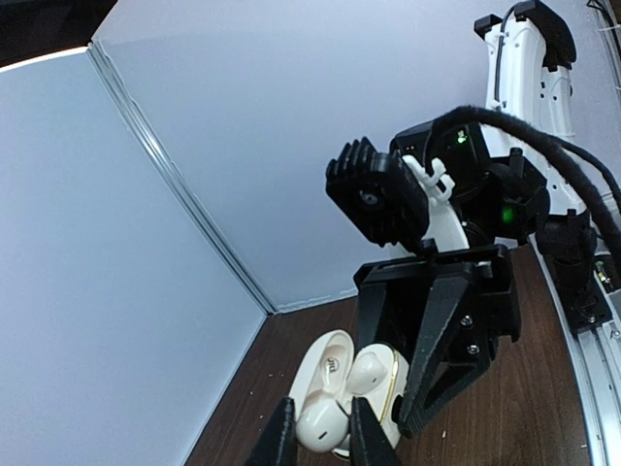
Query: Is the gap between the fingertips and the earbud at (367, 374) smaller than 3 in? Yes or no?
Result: yes
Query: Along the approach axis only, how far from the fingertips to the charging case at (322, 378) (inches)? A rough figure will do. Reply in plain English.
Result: The forward offset of the charging case from the gripper's fingertips along the gripper's pointing direction is 1 in.
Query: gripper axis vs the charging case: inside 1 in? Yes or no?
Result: yes
